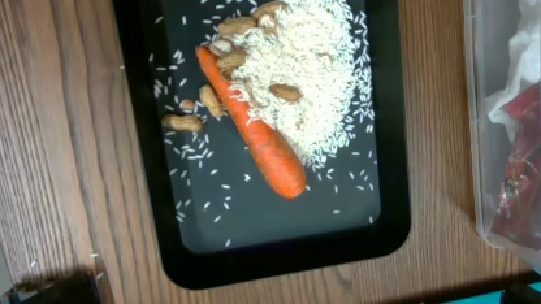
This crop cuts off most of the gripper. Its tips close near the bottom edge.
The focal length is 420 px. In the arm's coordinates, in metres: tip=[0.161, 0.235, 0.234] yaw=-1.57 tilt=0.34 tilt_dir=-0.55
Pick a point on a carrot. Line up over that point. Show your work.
Carrot: pixel (252, 129)
Going straight down, the gripper lands at: (242, 144)
Error right in the picture ≈ 0.007 m
Error up in the picture ≈ 0.015 m
Picture right, in the arm's axes = (cos(yaw), sin(yaw)) = (cos(-1.57), sin(-1.57)) = (0.001, -1.000)
Picture up, in the arm's axes = (-sin(yaw), cos(yaw)) = (1.000, 0.001)
Move = error right × picture right + error up × picture up = 0.007 × (0.001, -1.000) + 0.015 × (1.000, 0.001) = (0.015, -0.007) m
Target = tip + move = (0.161, 0.235) + (0.015, -0.007) = (0.176, 0.228) m
Length of the move = √(0.015² + (-0.007)²) = 0.017 m
Lined up to begin with (within 0.02 m)? 0.017 < 0.02, so yes
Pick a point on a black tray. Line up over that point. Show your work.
Black tray: pixel (393, 111)
Going straight down, the gripper lands at: (242, 144)
Error right in the picture ≈ 0.121 m
Error up in the picture ≈ 0.026 m
Picture right, in the arm's axes = (cos(yaw), sin(yaw)) = (cos(-1.57), sin(-1.57)) = (0.001, -1.000)
Picture up, in the arm's axes = (-sin(yaw), cos(yaw)) = (1.000, 0.001)
Move = error right × picture right + error up × picture up = 0.121 × (0.001, -1.000) + 0.026 × (1.000, 0.001) = (0.026, -0.121) m
Target = tip + move = (0.161, 0.235) + (0.026, -0.121) = (0.187, 0.114) m
Length of the move = √(0.026² + (-0.121)²) = 0.124 m
Lined up to begin with (within 0.02 m)? 0.124 ≥ 0.02, so no
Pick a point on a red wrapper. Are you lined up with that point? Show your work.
Red wrapper: pixel (520, 169)
Going straight down, the gripper lands at: (242, 144)
Error right in the picture ≈ 0.208 m
Error up in the picture ≈ -0.016 m
Picture right, in the arm's axes = (cos(yaw), sin(yaw)) = (cos(-1.57), sin(-1.57)) = (0.001, -1.000)
Picture up, in the arm's axes = (-sin(yaw), cos(yaw)) = (1.000, 0.001)
Move = error right × picture right + error up × picture up = 0.208 × (0.001, -1.000) + (-0.016) × (1.000, 0.001) = (-0.016, -0.208) m
Target = tip + move = (0.161, 0.235) + (-0.016, -0.208) = (0.145, 0.027) m
Length of the move = √((-0.016)² + (-0.208)²) = 0.209 m
Lined up (within 0.02 m)? 0.209 ≥ 0.02, so no
